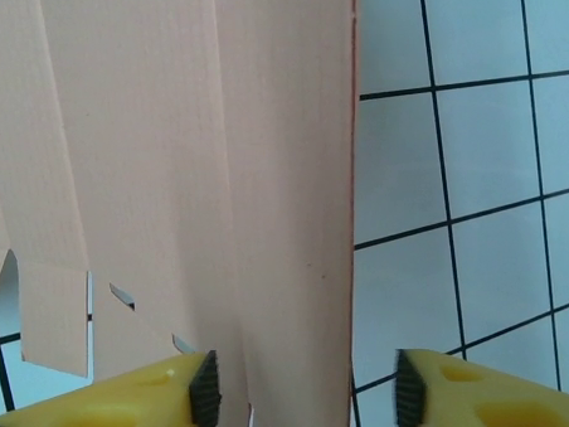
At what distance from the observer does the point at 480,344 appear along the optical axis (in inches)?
15.42

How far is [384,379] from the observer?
0.358 m

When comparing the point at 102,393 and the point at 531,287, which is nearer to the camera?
the point at 102,393

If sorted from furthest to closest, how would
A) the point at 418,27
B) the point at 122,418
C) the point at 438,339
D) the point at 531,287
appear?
the point at 531,287, the point at 438,339, the point at 418,27, the point at 122,418

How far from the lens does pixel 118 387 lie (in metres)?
0.077

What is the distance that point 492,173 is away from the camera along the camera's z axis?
0.385 meters

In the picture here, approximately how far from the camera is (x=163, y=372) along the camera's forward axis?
0.273ft

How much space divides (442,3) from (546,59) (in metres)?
0.114

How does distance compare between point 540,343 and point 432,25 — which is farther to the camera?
point 540,343

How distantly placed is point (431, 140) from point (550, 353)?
22.3cm

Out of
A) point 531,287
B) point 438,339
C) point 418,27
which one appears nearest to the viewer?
point 418,27

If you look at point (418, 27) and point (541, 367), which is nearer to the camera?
point (418, 27)

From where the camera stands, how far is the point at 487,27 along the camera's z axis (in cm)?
37.3

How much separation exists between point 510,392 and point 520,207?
0.365m

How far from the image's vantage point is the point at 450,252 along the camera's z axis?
373 mm

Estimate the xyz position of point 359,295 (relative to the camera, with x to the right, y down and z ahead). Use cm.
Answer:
(5.2, 5.6, 34.4)

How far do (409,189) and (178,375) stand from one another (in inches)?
11.70

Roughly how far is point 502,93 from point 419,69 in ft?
0.269

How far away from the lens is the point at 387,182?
0.346m

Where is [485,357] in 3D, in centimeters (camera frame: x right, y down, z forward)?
(16.0, 11.4, 39.5)

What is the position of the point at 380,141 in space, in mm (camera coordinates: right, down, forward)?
(67, -50, 342)

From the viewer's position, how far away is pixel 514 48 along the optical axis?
15.13 inches

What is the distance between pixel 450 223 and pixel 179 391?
0.328 meters
